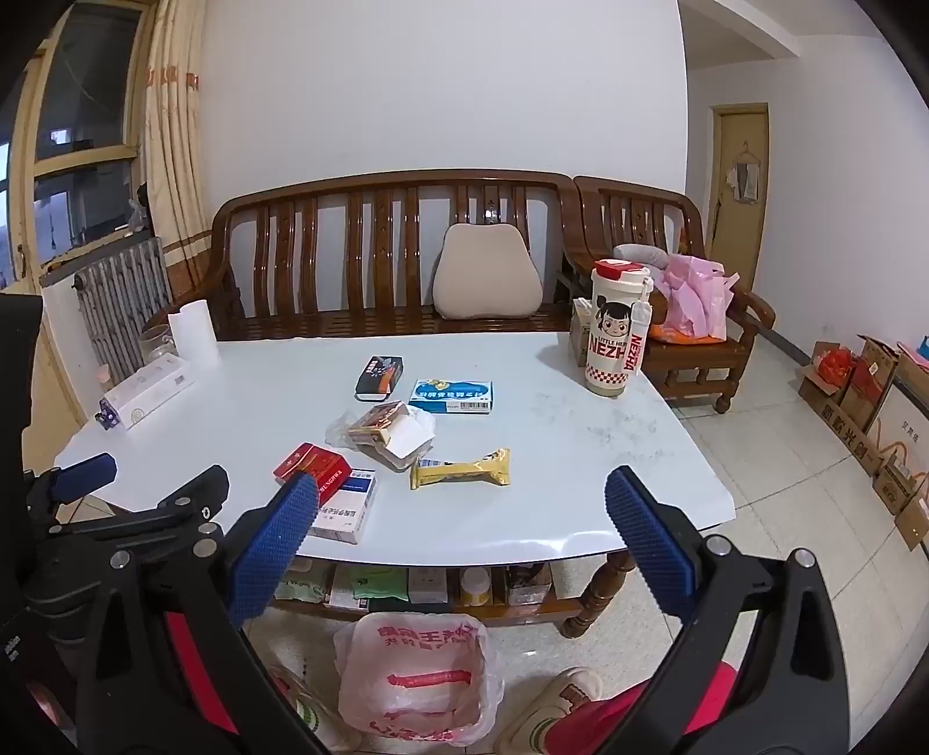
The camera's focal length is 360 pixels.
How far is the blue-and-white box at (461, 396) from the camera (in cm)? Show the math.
Real size ≈ 10.9 cm
Opposite edges: (411, 395), (493, 397)
Apparent size = sqrt((493 - 411)^2 + (397 - 395)^2) = 82 px
Distance = focal length * real size / apparent size = 360 * 10.9 / 82 = 47.9 cm
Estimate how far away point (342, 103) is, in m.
1.151
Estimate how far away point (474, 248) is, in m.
1.316
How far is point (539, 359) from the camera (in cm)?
60.3
